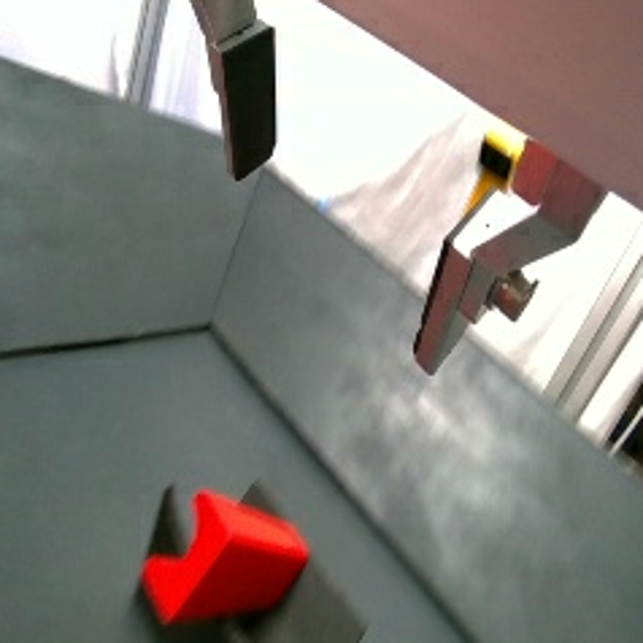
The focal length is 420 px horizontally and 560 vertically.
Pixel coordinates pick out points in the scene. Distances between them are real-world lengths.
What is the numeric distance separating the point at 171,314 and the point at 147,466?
7.01 inches

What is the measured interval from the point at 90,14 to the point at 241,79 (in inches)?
36.57

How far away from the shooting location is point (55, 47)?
853 mm

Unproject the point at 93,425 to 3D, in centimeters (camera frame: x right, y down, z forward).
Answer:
(-19.8, 6.8, 35.8)

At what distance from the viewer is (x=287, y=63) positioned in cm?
72.3

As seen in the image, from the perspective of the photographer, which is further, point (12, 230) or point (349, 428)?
point (349, 428)

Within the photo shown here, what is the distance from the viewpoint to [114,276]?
0.445 m

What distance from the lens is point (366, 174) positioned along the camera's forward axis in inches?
25.48

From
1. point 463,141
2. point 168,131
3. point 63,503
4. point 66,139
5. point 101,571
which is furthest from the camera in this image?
point 463,141

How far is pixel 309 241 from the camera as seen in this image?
1.922 feet

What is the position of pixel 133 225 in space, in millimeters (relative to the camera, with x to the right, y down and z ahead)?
(-212, -81, 469)

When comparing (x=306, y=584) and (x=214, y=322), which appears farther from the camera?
(x=214, y=322)

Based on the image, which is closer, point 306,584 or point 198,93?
point 306,584

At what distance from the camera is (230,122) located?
192mm

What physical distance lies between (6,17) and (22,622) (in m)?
0.889

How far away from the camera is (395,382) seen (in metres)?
0.490

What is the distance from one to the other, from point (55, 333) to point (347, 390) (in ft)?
1.000

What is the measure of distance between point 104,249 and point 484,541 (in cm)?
44.7

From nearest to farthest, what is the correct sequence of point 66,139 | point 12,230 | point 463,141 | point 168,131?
point 12,230 → point 66,139 → point 168,131 → point 463,141

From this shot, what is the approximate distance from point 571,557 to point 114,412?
0.439 m

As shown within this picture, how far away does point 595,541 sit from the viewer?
40.7 cm

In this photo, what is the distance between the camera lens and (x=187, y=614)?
19.0 cm

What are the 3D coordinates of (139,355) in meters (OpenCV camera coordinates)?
(-0.198, 0.028, 0.451)
